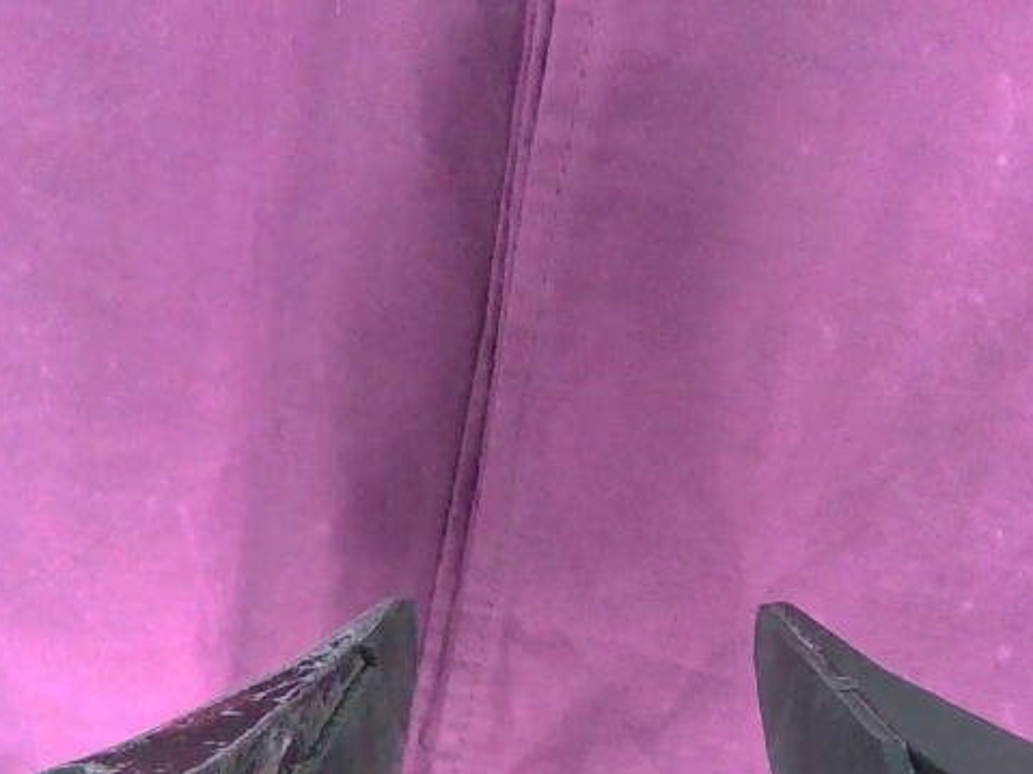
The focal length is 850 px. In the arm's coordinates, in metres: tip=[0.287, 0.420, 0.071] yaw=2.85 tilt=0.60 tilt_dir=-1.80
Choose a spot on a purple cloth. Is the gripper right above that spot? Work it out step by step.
Purple cloth: at (596, 318)
Spot straight below the gripper: (592, 583)
Error right in the picture ≈ 0.001 m
Error up in the picture ≈ 0.052 m
Picture right, in the arm's axes = (cos(yaw), sin(yaw)) = (cos(2.85), sin(2.85)) = (-0.958, 0.287)
Picture up, in the arm's axes = (-sin(yaw), cos(yaw)) = (-0.287, -0.958)
Move = error right * picture right + error up * picture up = 0.001 * (-0.958, 0.287) + 0.052 * (-0.287, -0.958) = (-0.016, -0.050) m
New position = tip + move = (0.287, 0.420) + (-0.016, -0.050) = (0.271, 0.370) m
Length of the move = sqrt((-0.016)^2 + (-0.050)^2) = 0.052 m
Lined up (within 0.02 m)? 0.052 >= 0.02, so no
